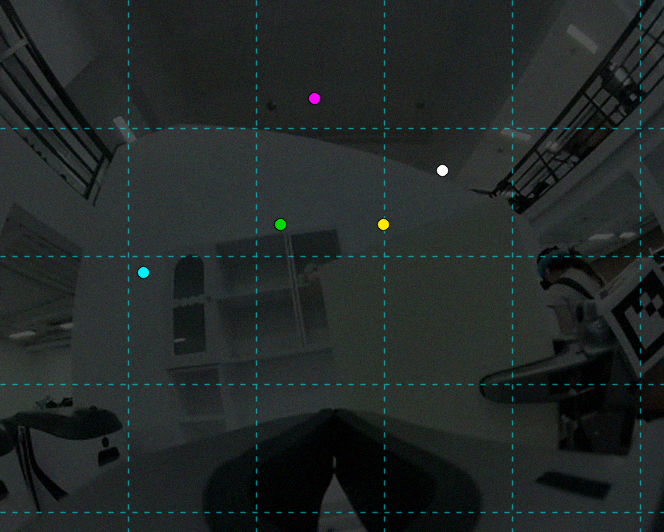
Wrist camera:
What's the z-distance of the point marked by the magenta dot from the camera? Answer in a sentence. In camera coordinates, the point marked by the magenta dot has a depth of 3.93 meters.
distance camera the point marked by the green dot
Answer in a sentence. From the look of it, the point marked by the green dot is 1.50 meters from the camera.
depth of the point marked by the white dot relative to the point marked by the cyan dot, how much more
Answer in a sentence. The additional distance from the camera to the point marked by the white dot, beyond the point marked by the cyan dot, is 4.17 meters.
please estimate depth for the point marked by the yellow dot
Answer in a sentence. From the look of it, the point marked by the yellow dot is 1.57 meters from the camera.
